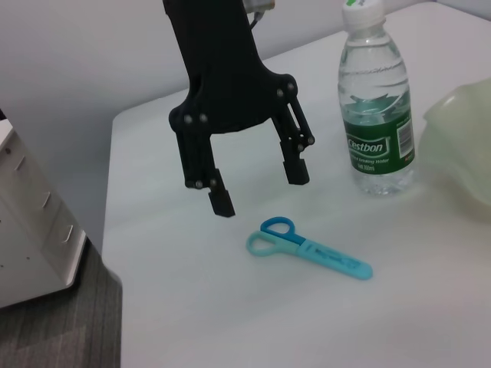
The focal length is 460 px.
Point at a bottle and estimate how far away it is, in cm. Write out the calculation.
Position in the image: (377, 100)
Edge pixels: (339, 99), (409, 93)
Span in the image = √((409 - 339)² + (99 - 93)²) = 70 px
Real span ≈ 5.8 cm
Depth = focal length × real span / span in the image = 460 × 5.8 / 70 = 38.1 cm
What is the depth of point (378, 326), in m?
0.337
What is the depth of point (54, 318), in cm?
158.5
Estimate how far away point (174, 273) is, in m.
0.441
